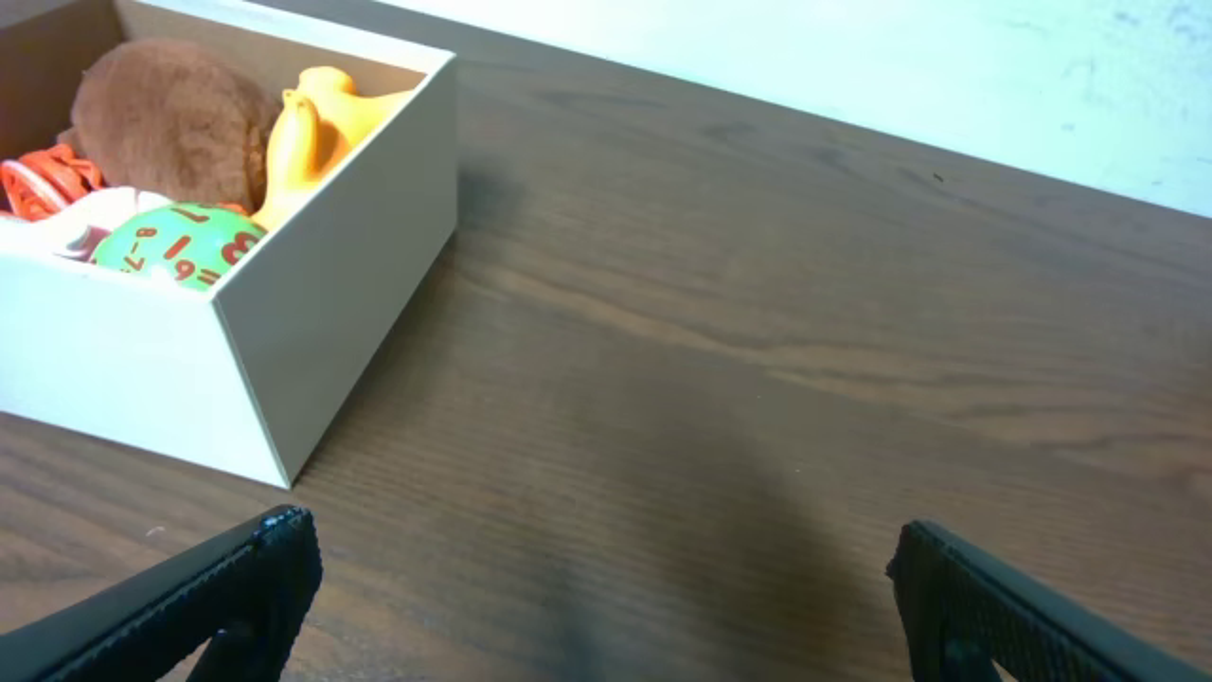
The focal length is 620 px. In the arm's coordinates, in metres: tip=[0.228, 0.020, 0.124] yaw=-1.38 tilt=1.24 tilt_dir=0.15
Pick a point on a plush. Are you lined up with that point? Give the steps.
Plush: pixel (175, 116)
Going straight down, the gripper lands: below the picture
Offset right in the picture: about -0.183 m
Offset up in the picture: about 0.214 m
Picture right, in the arm's axes = (cos(yaw), sin(yaw)) = (cos(-1.38), sin(-1.38)) = (0.190, -0.982)
Picture up, in the arm's axes = (-sin(yaw), cos(yaw)) = (0.982, 0.190)
Move = offset right * picture right + offset up * picture up = -0.183 * (0.190, -0.982) + 0.214 * (0.982, 0.190) = (0.175, 0.220) m
Target = tip + move = (0.228, 0.020) + (0.175, 0.220) = (0.403, 0.240) m
Length of the move = sqrt(0.175^2 + 0.220^2) = 0.281 m
Lined up (within 0.02 m)? 0.281 >= 0.02, so no
